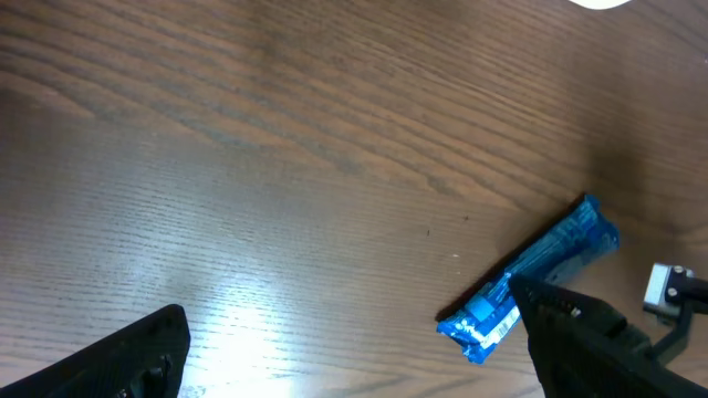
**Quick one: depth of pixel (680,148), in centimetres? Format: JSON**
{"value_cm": 37.5}

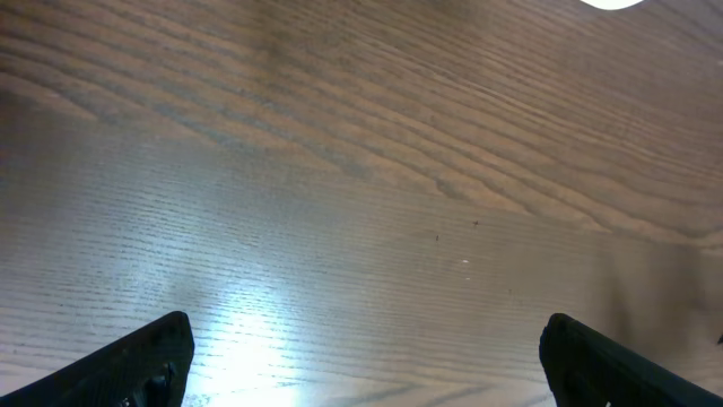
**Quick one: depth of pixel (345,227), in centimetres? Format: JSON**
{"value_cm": 29.0}

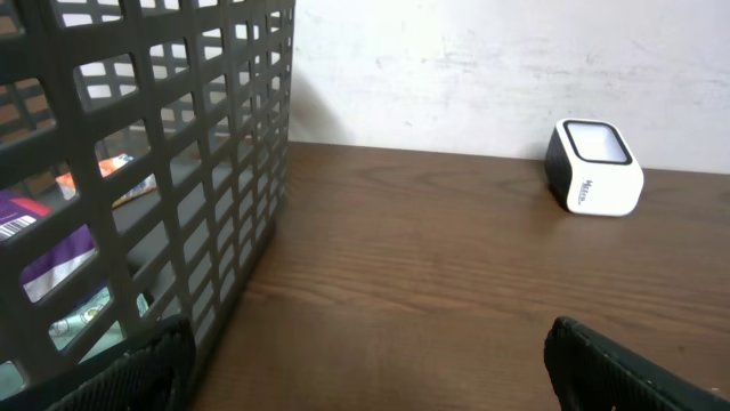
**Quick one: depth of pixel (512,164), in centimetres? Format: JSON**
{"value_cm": 58.6}

